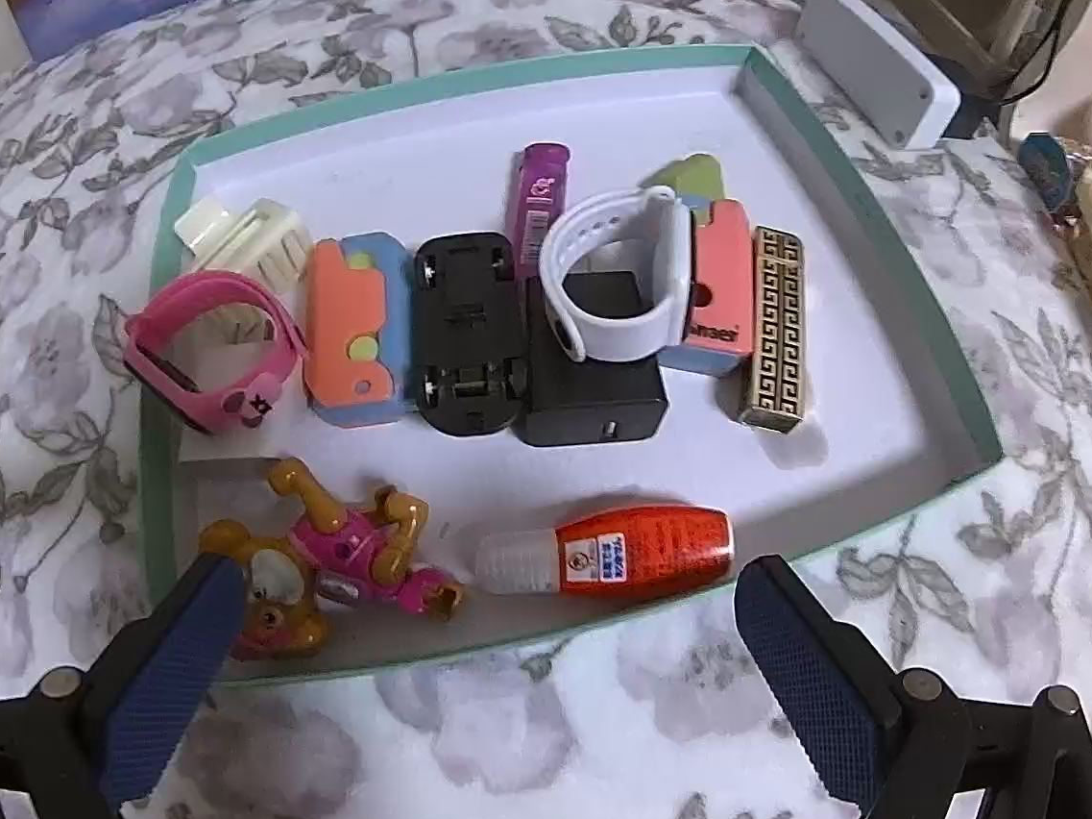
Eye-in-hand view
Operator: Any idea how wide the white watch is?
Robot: 4.3 cm
